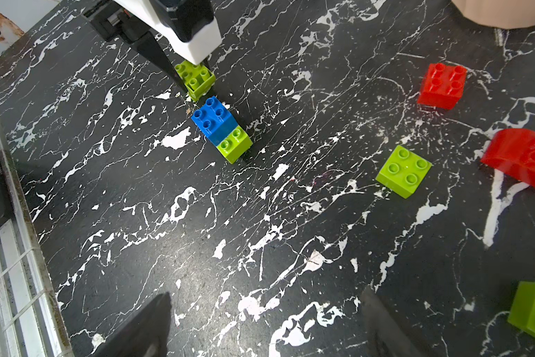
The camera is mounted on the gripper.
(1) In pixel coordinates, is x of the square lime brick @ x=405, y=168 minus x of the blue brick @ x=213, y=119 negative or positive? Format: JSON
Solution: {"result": "positive"}
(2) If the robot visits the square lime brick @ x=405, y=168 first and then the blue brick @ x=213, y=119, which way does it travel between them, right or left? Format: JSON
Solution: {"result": "left"}
